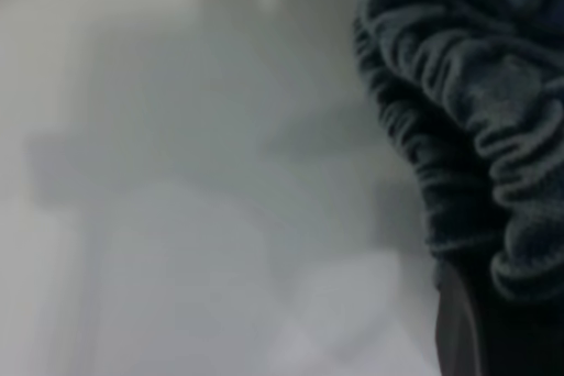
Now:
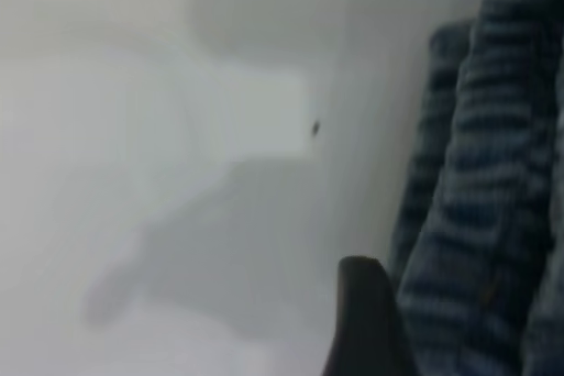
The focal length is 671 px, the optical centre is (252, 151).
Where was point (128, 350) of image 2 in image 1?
out of view
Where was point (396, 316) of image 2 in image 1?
on the gripper
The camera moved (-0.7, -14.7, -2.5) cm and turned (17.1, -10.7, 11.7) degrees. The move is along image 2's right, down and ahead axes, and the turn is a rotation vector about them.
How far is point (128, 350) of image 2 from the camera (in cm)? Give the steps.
Match in image 1: out of view, so can't triangulate
Depth ≈ 22.4 cm
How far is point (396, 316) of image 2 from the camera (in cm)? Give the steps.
Match in image 1: it moves with the camera, so can't triangulate
Depth ≈ 10.3 cm
